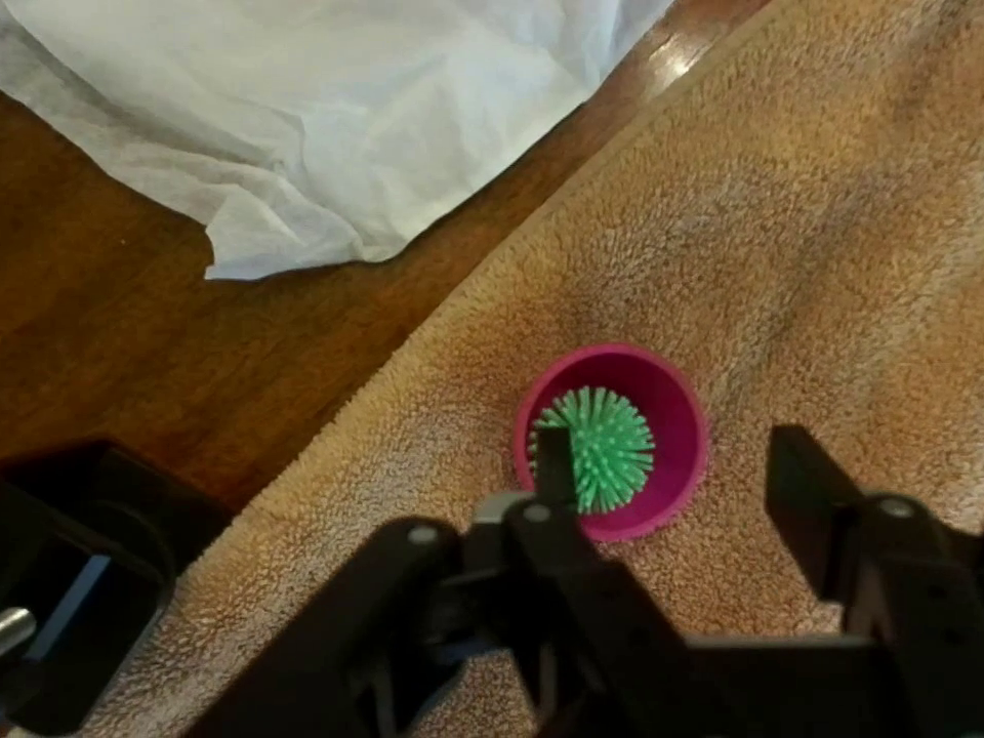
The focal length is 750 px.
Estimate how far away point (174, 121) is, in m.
0.23
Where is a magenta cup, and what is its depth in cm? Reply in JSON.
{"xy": [622, 367], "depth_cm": 23.1}
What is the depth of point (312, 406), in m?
0.25
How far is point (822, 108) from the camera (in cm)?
26.0
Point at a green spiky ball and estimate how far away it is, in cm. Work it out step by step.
Location: (613, 447)
Opposite edges: (548, 408), (641, 488)
Size in pixels = sqrt((641 - 548)^2 + (488 - 408)^2) = 123 px
Actual size ≈ 3.9 cm
Depth = focal length * actual size / size in pixels = 750 * 3.9 / 123 = 23.8 cm
